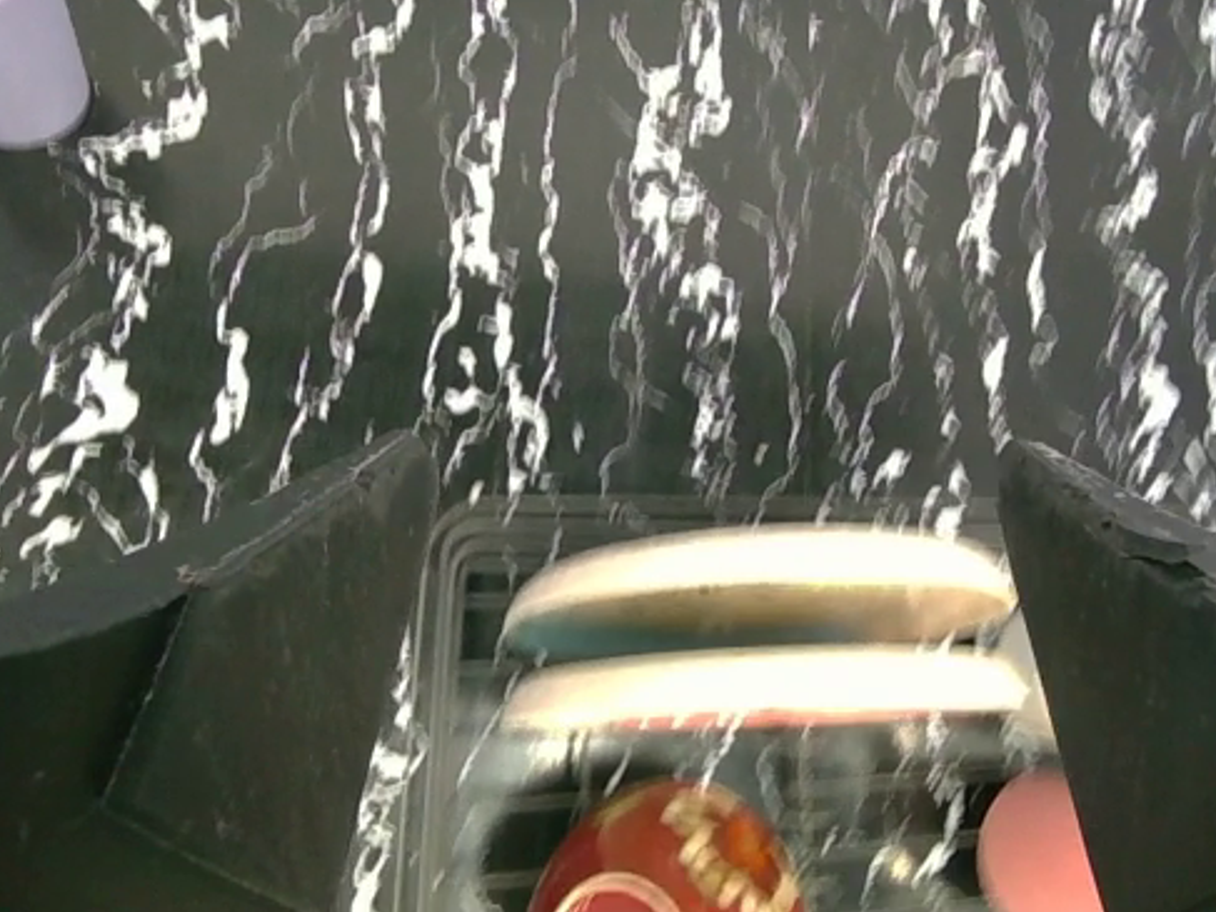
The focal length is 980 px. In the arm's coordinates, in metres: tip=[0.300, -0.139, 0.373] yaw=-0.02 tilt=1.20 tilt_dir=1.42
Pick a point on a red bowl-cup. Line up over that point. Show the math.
Red bowl-cup: at (675, 853)
Spot straight below the gripper: (484, 592)
Offset right in the picture: about 0.070 m
Offset up in the picture: about -0.101 m
Picture right, in the arm's axes = (cos(yaw), sin(yaw)) = (cos(-0.02), sin(-0.02)) = (1.000, -0.020)
Picture up, in the arm's axes = (-sin(yaw), cos(yaw)) = (0.020, 1.000)
Move = offset right * picture right + offset up * picture up = 0.070 * (1.000, -0.020) + (-0.101) * (0.020, 1.000) = (0.068, -0.102) m
Target = tip + move = (0.300, -0.139) + (0.068, -0.102) = (0.368, -0.241) m
Length of the move = sqrt(0.068^2 + (-0.102)^2) = 0.123 m
Lined up before the move (within 0.02 m)? 0.123 >= 0.02, so no
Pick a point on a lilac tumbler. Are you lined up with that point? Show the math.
Lilac tumbler: at (11, 78)
Spot straight below the gripper: (484, 592)
Offset right in the picture: about -0.218 m
Offset up in the picture: about 0.195 m
Picture right, in the arm's axes = (cos(yaw), sin(yaw)) = (cos(-0.02), sin(-0.02)) = (1.000, -0.020)
Picture up, in the arm's axes = (-sin(yaw), cos(yaw)) = (0.020, 1.000)
Move = offset right * picture right + offset up * picture up = -0.218 * (1.000, -0.020) + 0.195 * (0.020, 1.000) = (-0.214, 0.199) m
Target = tip + move = (0.300, -0.139) + (-0.214, 0.199) = (0.086, 0.060) m
Length of the move = sqrt((-0.214)^2 + 0.199^2) = 0.292 m
Lined up (within 0.02 m)? 0.292 >= 0.02, so no
